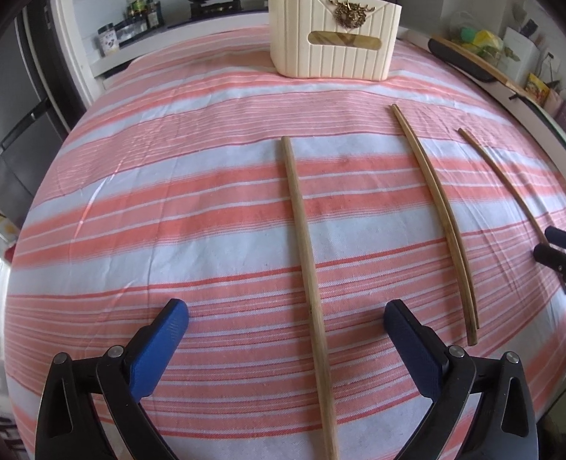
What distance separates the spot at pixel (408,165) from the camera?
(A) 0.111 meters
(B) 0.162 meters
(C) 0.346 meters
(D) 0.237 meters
B

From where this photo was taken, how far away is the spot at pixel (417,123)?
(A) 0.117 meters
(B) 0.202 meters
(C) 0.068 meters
B

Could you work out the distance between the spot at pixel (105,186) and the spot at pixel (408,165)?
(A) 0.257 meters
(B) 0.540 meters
A

